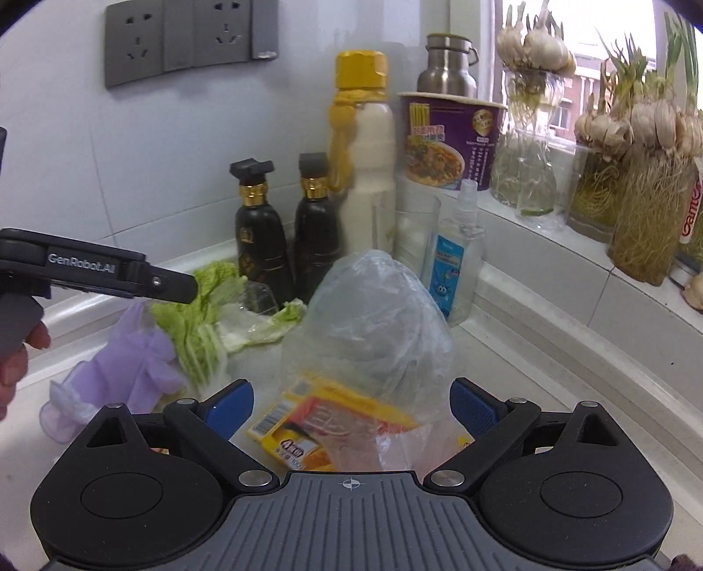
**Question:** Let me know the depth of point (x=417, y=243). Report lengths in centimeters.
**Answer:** 33.1 centimeters

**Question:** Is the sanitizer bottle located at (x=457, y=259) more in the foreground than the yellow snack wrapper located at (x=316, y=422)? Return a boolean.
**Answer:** false

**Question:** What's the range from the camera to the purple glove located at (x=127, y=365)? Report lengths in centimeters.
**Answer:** 21.5 centimeters

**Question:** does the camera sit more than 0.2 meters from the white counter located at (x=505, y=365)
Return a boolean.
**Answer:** true

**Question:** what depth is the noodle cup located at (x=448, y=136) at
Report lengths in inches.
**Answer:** 11.6 inches

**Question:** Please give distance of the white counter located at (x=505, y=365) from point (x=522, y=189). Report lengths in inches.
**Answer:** 6.7 inches

